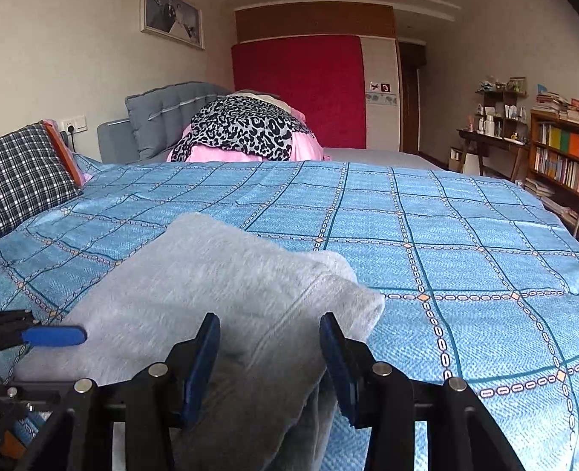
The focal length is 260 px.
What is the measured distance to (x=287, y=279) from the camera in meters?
0.16

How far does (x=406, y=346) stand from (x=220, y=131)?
122.1cm

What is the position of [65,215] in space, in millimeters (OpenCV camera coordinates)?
(-579, -66, 498)

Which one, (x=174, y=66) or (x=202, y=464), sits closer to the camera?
(x=202, y=464)

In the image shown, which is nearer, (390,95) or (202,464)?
(202,464)

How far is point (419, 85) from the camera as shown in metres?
4.35

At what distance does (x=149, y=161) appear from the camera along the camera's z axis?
1.35 m

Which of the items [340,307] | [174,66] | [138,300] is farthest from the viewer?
[174,66]

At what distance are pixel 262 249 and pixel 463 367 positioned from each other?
179 mm

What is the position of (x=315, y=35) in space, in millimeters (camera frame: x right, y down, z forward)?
(418, -2784, 2844)

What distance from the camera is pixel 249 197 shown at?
21.90 inches

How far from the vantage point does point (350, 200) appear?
0.54m

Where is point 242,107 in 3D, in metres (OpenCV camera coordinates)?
(-0.248, -0.718, 1.320)

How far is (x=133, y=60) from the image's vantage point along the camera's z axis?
1.32 metres

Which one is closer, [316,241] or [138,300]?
[138,300]

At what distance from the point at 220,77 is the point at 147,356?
3.49m

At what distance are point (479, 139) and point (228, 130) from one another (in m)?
2.88

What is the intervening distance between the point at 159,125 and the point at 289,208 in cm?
135.6

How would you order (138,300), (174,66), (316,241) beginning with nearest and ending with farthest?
(138,300), (316,241), (174,66)

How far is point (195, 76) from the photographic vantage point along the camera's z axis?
2221mm

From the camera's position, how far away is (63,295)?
231 millimetres

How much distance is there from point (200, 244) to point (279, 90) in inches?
143.12

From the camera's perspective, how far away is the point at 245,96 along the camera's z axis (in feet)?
5.30
